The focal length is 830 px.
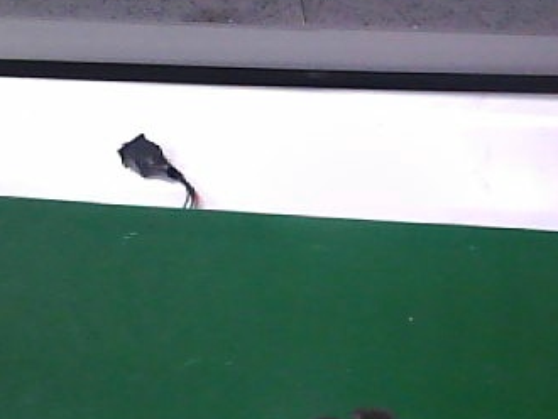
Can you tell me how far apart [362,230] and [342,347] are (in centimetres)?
6.3

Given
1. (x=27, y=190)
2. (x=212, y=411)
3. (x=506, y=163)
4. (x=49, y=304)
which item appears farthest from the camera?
(x=27, y=190)

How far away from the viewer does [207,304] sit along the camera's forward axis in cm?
36.6

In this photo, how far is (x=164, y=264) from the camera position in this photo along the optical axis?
385 millimetres

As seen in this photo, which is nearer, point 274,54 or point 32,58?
point 274,54

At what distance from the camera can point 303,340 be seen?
34.6 centimetres

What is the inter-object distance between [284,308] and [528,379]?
0.107 m

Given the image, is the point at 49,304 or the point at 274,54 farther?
the point at 274,54

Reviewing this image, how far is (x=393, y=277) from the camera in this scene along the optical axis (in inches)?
14.14

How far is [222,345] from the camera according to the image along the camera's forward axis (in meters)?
0.351

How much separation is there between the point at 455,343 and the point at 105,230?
17.6cm

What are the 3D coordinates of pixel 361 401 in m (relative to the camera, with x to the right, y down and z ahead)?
(0.032, 0.076, 0.323)

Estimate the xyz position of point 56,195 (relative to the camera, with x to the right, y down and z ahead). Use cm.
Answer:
(-13.5, -0.8, 52.5)

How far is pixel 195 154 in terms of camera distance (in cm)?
53.3

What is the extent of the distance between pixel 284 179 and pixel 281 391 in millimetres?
198

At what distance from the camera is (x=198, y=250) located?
0.387 m

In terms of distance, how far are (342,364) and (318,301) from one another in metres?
0.034

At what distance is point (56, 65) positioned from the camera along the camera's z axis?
0.609 meters

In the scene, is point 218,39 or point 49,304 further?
point 218,39

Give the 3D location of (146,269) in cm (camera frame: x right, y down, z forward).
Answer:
(-6.0, 2.8, 38.4)

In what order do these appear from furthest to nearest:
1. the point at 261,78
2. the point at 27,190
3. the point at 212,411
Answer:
1. the point at 261,78
2. the point at 27,190
3. the point at 212,411

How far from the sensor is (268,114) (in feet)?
1.804

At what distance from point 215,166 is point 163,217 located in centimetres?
12.4
